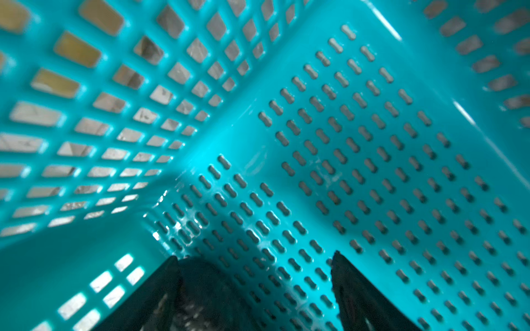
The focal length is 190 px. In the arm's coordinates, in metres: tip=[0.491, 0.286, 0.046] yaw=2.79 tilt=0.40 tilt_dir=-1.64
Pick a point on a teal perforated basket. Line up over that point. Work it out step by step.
Teal perforated basket: at (373, 143)
Going straight down, the gripper lands at: (259, 235)
Error right in the picture: about 0.069 m
Error up in the picture: about 0.058 m
Picture right, in the arm's axes = (cos(yaw), sin(yaw)) = (cos(2.79), sin(2.79)) = (-0.939, 0.344)
Picture up, in the arm's axes = (-sin(yaw), cos(yaw)) = (-0.344, -0.939)
Move = error right * picture right + error up * picture up = 0.069 * (-0.939, 0.344) + 0.058 * (-0.344, -0.939) = (-0.085, -0.031) m
New position = tip + move = (0.491, 0.286) + (-0.085, -0.031) = (0.406, 0.255) m
Length of the move = sqrt((-0.085)^2 + (-0.031)^2) = 0.090 m
Lined up before moving (within 0.02 m)? 0.090 >= 0.02, so no
